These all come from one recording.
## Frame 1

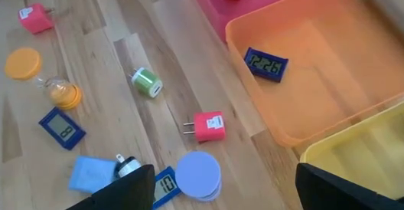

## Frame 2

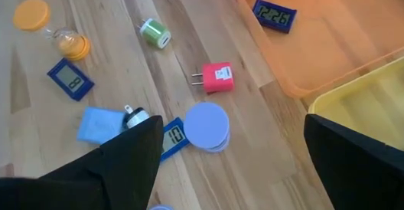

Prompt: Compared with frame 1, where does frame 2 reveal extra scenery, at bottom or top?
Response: bottom

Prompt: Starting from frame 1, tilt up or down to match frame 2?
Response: down

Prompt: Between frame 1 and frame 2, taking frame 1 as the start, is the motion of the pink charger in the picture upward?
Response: yes

